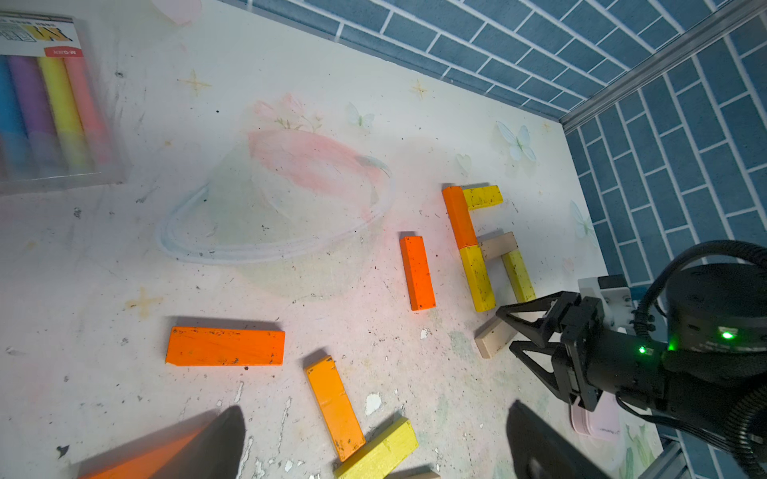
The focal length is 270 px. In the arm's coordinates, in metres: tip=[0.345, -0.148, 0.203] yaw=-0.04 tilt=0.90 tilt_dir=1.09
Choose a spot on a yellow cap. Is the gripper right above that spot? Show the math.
Yellow cap: at (481, 196)
Where the gripper would land: (280, 370)
Gap right in the picture ≈ 0.280 m
Gap up in the picture ≈ 0.231 m
Picture right, in the arm's axes = (cos(yaw), sin(yaw)) = (cos(-0.04), sin(-0.04)) = (0.999, -0.040)
Picture up, in the arm's axes = (-sin(yaw), cos(yaw)) = (0.040, 0.999)
Move = gap right · picture right + gap up · picture up = 0.280 · (0.999, -0.040) + 0.231 · (0.040, 0.999) = (0.289, 0.220) m
Goal = tip + move = (0.345, -0.148) + (0.289, 0.220) = (0.634, 0.072) m
Length of the move = √(0.289² + 0.220²) = 0.363 m
Lined up (within 0.02 m)? 0.363 ≥ 0.02, so no
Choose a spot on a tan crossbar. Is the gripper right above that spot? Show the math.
Tan crossbar: at (497, 246)
Where the gripper would land: (280, 370)
Gap right in the picture ≈ 0.308 m
Gap up in the picture ≈ 0.158 m
Picture right, in the arm's axes = (cos(yaw), sin(yaw)) = (cos(-0.04), sin(-0.04)) = (0.999, -0.040)
Picture up, in the arm's axes = (-sin(yaw), cos(yaw)) = (0.040, 0.999)
Move = gap right · picture right + gap up · picture up = 0.308 · (0.999, -0.040) + 0.158 · (0.040, 0.999) = (0.314, 0.146) m
Goal = tip + move = (0.345, -0.148) + (0.314, 0.146) = (0.659, -0.002) m
Length of the move = √(0.314² + 0.146²) = 0.346 m
Lined up (within 0.02 m)? 0.346 ≥ 0.02, so no
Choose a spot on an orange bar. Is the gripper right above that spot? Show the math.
Orange bar: at (458, 215)
Where the gripper would land: (280, 370)
Gap right in the picture ≈ 0.227 m
Gap up in the picture ≈ 0.189 m
Picture right, in the arm's axes = (cos(yaw), sin(yaw)) = (cos(-0.04), sin(-0.04)) = (0.999, -0.040)
Picture up, in the arm's axes = (-sin(yaw), cos(yaw)) = (0.040, 0.999)
Move = gap right · picture right + gap up · picture up = 0.227 · (0.999, -0.040) + 0.189 · (0.040, 0.999) = (0.234, 0.180) m
Goal = tip + move = (0.345, -0.148) + (0.234, 0.180) = (0.579, 0.032) m
Length of the move = √(0.234² + 0.180²) = 0.295 m
Lined up (within 0.02 m)? 0.295 ≥ 0.02, so no
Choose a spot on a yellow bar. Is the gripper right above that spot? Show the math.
Yellow bar: at (477, 277)
Where the gripper would land: (280, 370)
Gap right in the picture ≈ 0.254 m
Gap up in the picture ≈ 0.106 m
Picture right, in the arm's axes = (cos(yaw), sin(yaw)) = (cos(-0.04), sin(-0.04)) = (0.999, -0.040)
Picture up, in the arm's axes = (-sin(yaw), cos(yaw)) = (0.040, 0.999)
Move = gap right · picture right + gap up · picture up = 0.254 · (0.999, -0.040) + 0.106 · (0.040, 0.999) = (0.258, 0.096) m
Goal = tip + move = (0.345, -0.148) + (0.258, 0.096) = (0.603, -0.052) m
Length of the move = √(0.258² + 0.096²) = 0.275 m
Lined up (within 0.02 m)? 0.275 ≥ 0.02, so no
